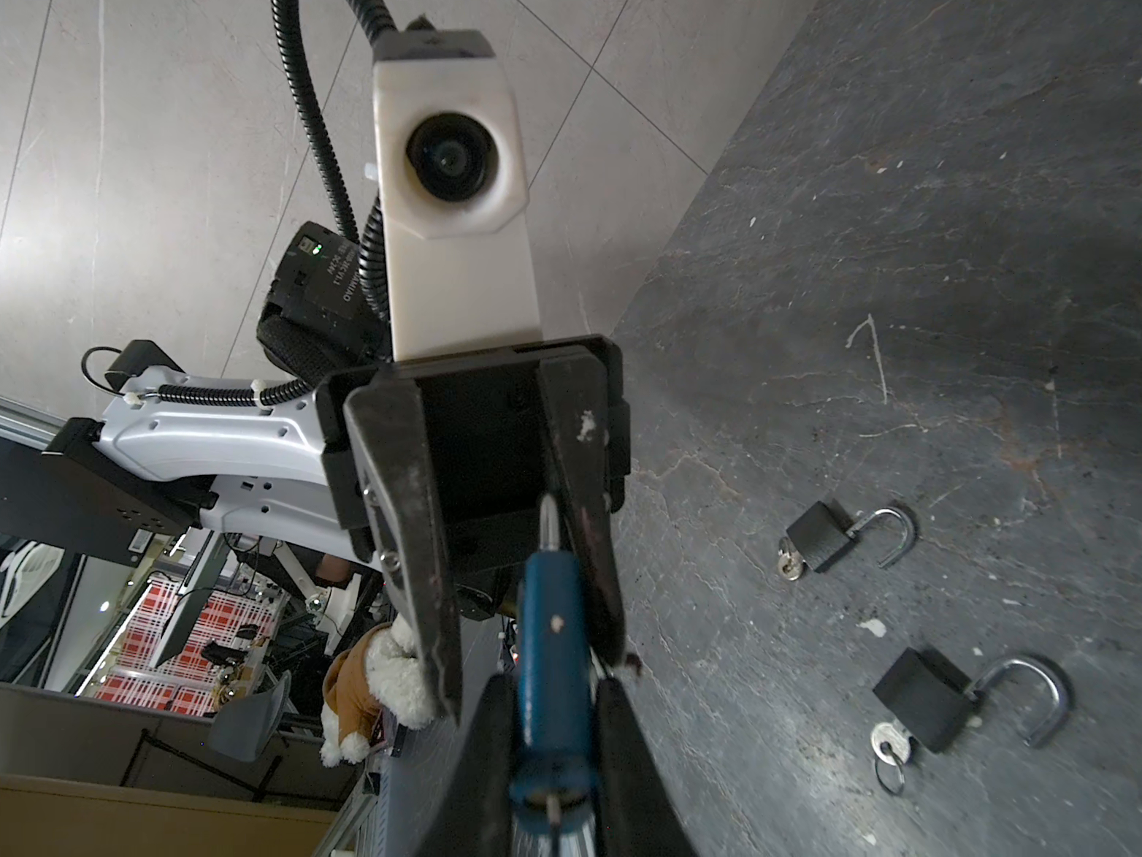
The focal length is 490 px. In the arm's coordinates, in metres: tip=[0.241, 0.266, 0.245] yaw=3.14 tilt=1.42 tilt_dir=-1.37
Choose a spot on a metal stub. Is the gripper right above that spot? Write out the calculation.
Metal stub: at (550, 806)
Going straight down, the gripper lands at: (1036, 851)
Offset right in the picture: about 0.017 m (as if seen from straight overhead; perspective puts the point's pixel left of the landing spot)
Offset up in the picture: about -0.021 m (as if seen from straight overhead; perspective puts the point's pixel above the landing spot)
Picture right, in the arm's axes = (cos(yaw), sin(yaw)) = (cos(3.14), sin(3.14)) = (-1.000, 0.002)
Picture up, in the arm's axes = (-sin(yaw), cos(yaw)) = (-0.002, -1.000)
Move = offset right * picture right + offset up * picture up = 0.017 * (-1.000, 0.002) + (-0.021) * (-0.002, -1.000) = (-0.017, 0.021) m
New position = tip + move = (0.241, 0.266) + (-0.017, 0.021) = (0.224, 0.287) m
Distance to move = sqrt((-0.017)^2 + 0.021^2) = 0.027 m
Lined up (within 0.02 m)? 0.027 >= 0.02, so no
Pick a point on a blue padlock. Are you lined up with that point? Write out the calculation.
Blue padlock: at (550, 647)
Going straight down, the gripper lands at: (1036, 851)
Offset right in the picture: about 0.016 m (as if seen from straight overhead; perspective puts the point's pixel left of the landing spot)
Offset up in the picture: about 0.000 m
Picture right, in the arm's axes = (cos(yaw), sin(yaw)) = (cos(3.14), sin(3.14)) = (-1.000, 0.002)
Picture up, in the arm's axes = (-sin(yaw), cos(yaw)) = (-0.002, -1.000)
Move = offset right * picture right + offset up * picture up = 0.016 * (-1.000, 0.002) + 0.000 * (-0.002, -1.000) = (-0.016, 0.000) m
New position = tip + move = (0.241, 0.266) + (-0.016, 0.000) = (0.225, 0.266) m
Distance to move = sqrt((-0.016)^2 + 0.000^2) = 0.016 m
Lined up (within 0.02 m)? 0.016 < 0.02, so yes
